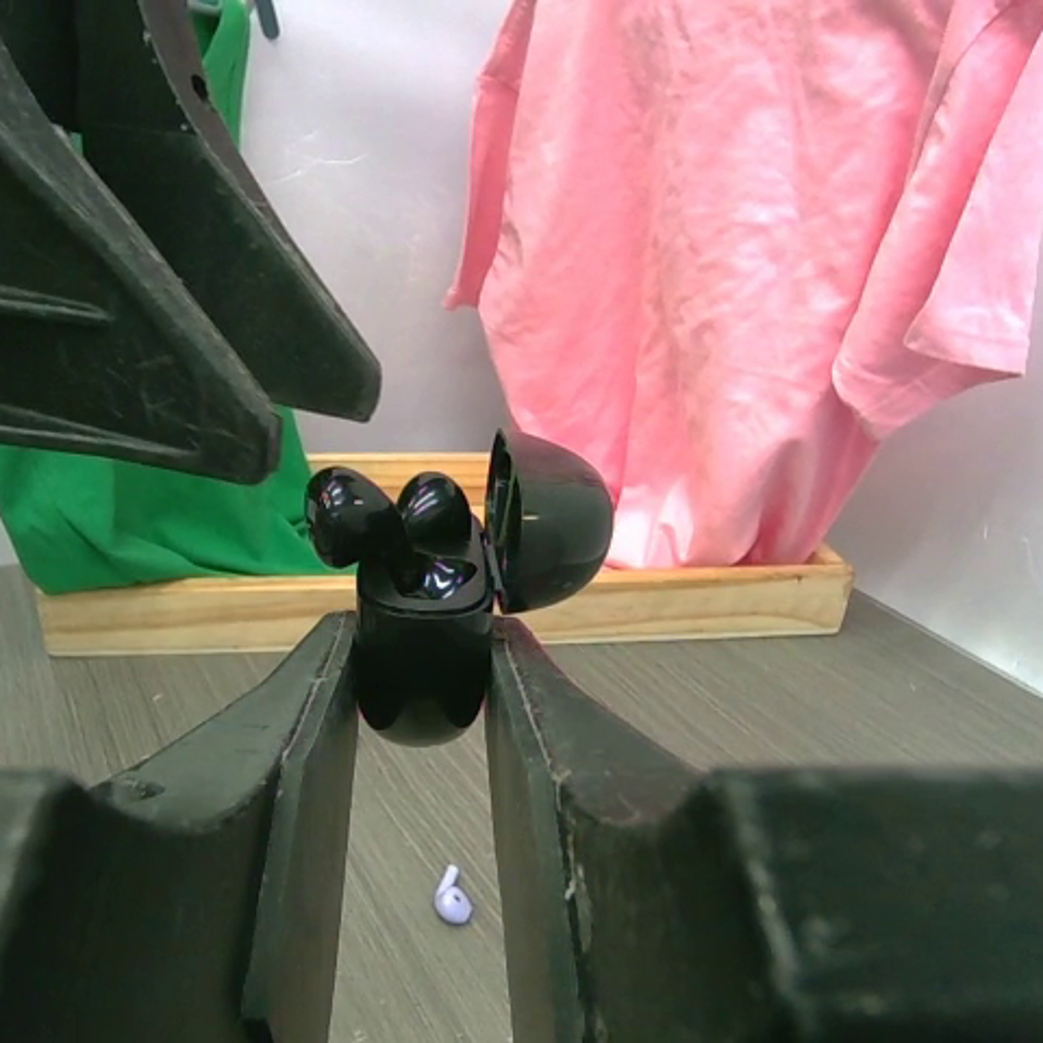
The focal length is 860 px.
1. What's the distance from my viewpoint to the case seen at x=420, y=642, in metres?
0.119 m
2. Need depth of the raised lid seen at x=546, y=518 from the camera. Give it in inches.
4.7 in
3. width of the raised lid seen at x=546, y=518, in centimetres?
1.9 cm
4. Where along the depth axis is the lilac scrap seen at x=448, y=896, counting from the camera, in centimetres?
40.1 cm
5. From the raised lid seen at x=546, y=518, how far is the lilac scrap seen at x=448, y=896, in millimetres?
331 mm
